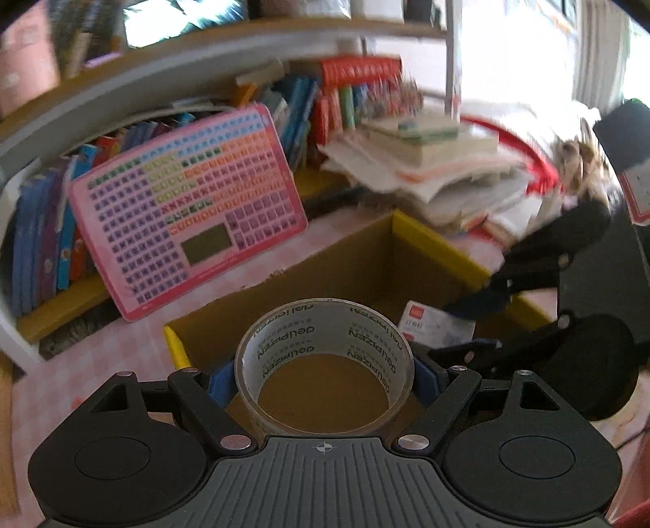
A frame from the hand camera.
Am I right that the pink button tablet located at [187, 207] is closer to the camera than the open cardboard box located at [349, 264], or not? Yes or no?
No
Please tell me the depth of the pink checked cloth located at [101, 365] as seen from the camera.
0.312 meters
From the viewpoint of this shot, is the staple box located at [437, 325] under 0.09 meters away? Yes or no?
No
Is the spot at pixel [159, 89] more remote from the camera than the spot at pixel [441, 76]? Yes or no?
No
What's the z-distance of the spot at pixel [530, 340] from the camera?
0.120 meters
